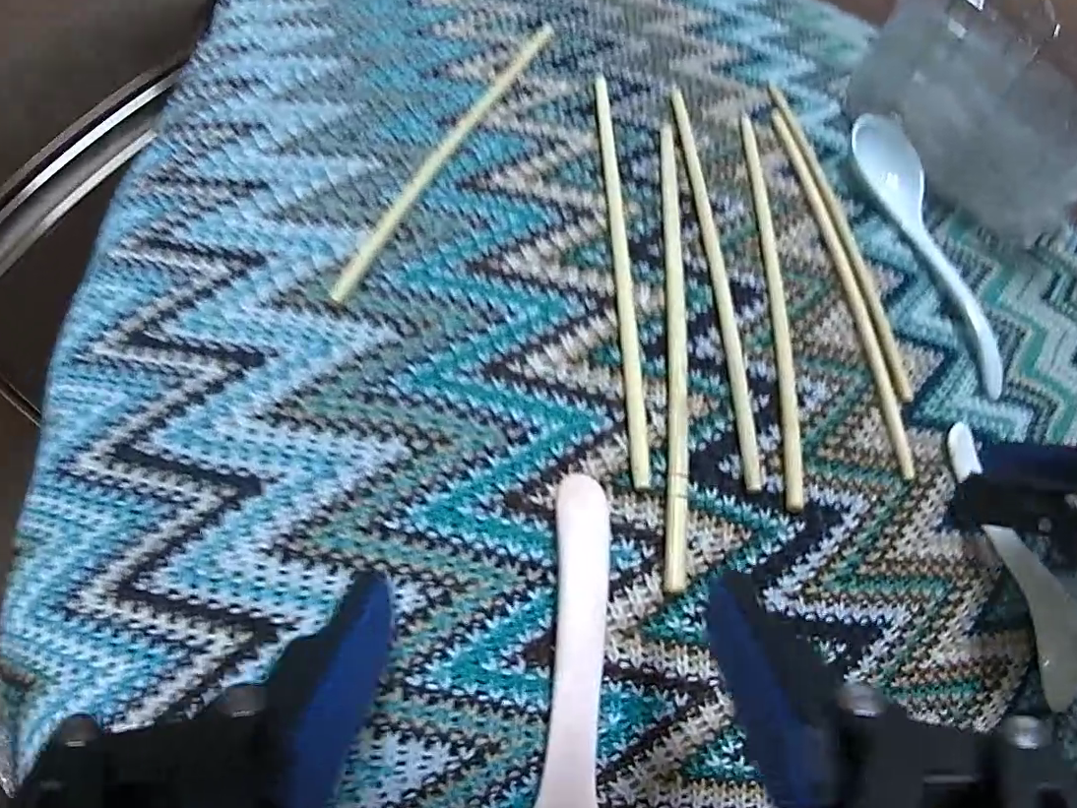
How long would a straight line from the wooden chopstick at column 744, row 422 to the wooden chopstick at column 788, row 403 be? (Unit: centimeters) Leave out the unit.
1.9
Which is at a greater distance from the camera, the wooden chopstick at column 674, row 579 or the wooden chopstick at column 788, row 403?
wooden chopstick at column 788, row 403
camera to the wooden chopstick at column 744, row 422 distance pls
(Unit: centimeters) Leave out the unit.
18.1
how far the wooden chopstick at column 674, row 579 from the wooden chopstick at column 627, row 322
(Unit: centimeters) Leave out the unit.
8.1
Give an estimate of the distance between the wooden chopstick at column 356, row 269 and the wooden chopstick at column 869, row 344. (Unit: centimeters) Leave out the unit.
18.5
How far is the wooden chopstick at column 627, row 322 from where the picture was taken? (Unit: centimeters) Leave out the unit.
18.9
